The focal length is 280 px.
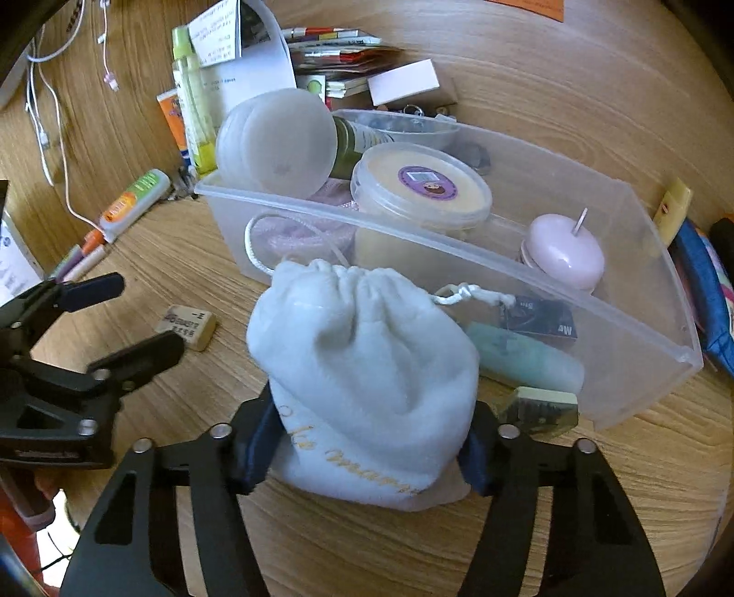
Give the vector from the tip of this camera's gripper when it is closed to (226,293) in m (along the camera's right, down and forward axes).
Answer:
(-0.093, -0.045, 0.047)

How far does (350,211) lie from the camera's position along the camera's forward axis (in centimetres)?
9.8

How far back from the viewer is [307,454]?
75 millimetres

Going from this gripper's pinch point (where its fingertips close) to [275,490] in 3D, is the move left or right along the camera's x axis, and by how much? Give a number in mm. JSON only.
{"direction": "left", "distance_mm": 40}

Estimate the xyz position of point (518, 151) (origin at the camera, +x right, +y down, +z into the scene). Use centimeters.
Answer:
(11.7, -11.5, 16.6)

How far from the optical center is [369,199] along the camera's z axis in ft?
0.36

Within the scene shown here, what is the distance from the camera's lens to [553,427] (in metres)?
0.10

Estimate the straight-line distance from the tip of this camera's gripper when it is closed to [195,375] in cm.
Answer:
9.8

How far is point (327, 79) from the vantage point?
20.7 cm

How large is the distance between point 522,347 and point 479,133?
16.5cm

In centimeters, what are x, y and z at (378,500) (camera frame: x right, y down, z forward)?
(0.5, 5.8, 7.0)

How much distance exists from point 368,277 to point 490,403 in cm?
9.3

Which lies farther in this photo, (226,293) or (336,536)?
(226,293)

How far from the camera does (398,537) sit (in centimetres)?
8.9

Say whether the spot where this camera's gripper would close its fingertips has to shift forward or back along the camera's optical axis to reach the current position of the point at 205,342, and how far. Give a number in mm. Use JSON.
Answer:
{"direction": "forward", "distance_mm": 19}

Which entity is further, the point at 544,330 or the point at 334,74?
the point at 334,74

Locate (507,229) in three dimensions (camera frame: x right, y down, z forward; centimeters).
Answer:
(12.0, -6.2, 20.7)

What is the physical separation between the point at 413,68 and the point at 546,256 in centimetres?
20.8

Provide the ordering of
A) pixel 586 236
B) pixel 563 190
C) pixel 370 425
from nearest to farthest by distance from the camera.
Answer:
pixel 370 425 < pixel 586 236 < pixel 563 190

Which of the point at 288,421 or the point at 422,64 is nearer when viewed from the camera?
the point at 288,421

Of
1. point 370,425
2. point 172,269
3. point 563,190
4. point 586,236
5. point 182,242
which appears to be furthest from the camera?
point 182,242

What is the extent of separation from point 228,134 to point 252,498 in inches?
6.79

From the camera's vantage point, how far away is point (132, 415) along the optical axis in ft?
0.39

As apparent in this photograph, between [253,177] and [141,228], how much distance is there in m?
0.24

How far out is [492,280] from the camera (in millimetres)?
83

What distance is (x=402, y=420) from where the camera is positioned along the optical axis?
0.236 feet

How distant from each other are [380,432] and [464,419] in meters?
0.03
